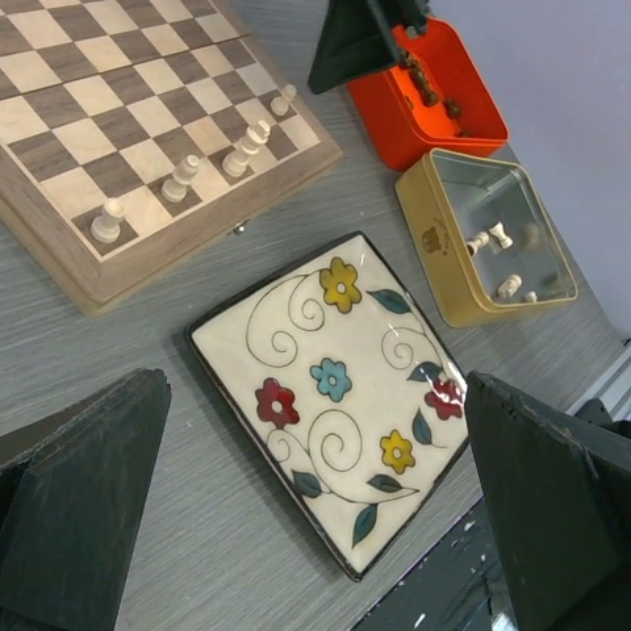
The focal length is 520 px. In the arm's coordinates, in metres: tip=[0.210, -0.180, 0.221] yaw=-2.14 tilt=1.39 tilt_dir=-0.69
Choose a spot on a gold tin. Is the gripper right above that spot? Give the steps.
Gold tin: at (443, 210)
Spot straight below the gripper: (135, 481)
Offset right in the image ≈ 0.249 m
Offset up in the image ≈ 0.278 m
Image right, in the arm's axes = (cos(yaw), sin(yaw)) = (cos(-2.14), sin(-2.14)) = (-0.539, -0.842)
Image up, in the arm's axes = (-sin(yaw), cos(yaw)) = (0.842, -0.539)
Move = offset right · image right + offset up · image up = 0.249 · (-0.539, -0.842) + 0.278 · (0.842, -0.539) = (0.100, -0.360) m
Goal = tip + move = (0.210, -0.180) + (0.100, -0.360) = (0.310, -0.540) m
Length of the move = √(0.100² + (-0.360)²) = 0.374 m
Lined up (within 0.02 m)? 0.374 ≥ 0.02, so no
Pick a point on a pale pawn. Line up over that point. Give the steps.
Pale pawn: at (107, 224)
Spot straight below the gripper: (135, 481)
Offset right in the image ≈ -0.047 m
Offset up in the image ≈ 0.144 m
Image right, in the arm's axes = (cos(yaw), sin(yaw)) = (cos(-2.14), sin(-2.14)) = (-0.539, -0.842)
Image up, in the arm's axes = (-sin(yaw), cos(yaw)) = (0.842, -0.539)
Move = offset right · image right + offset up · image up = -0.047 · (-0.539, -0.842) + 0.144 · (0.842, -0.539) = (0.147, -0.038) m
Goal = tip + move = (0.210, -0.180) + (0.147, -0.038) = (0.357, -0.218) m
Length of the move = √(0.147² + (-0.038)²) = 0.152 m
Already lined up (within 0.02 m)? 0.152 ≥ 0.02, so no
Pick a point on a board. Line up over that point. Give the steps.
Board: at (66, 105)
Spot straight below the gripper: (135, 481)
Offset right in the image ≈ -0.088 m
Offset up in the image ≈ 0.237 m
Image right, in the arm's axes = (cos(yaw), sin(yaw)) = (cos(-2.14), sin(-2.14)) = (-0.539, -0.842)
Image up, in the arm's axes = (-sin(yaw), cos(yaw)) = (0.842, -0.539)
Move = offset right · image right + offset up · image up = -0.088 · (-0.539, -0.842) + 0.237 · (0.842, -0.539) = (0.247, -0.054) m
Goal = tip + move = (0.210, -0.180) + (0.247, -0.054) = (0.457, -0.234) m
Length of the move = √(0.247² + (-0.054)²) = 0.253 m
Already lined up (within 0.02 m)? 0.253 ≥ 0.02, so no
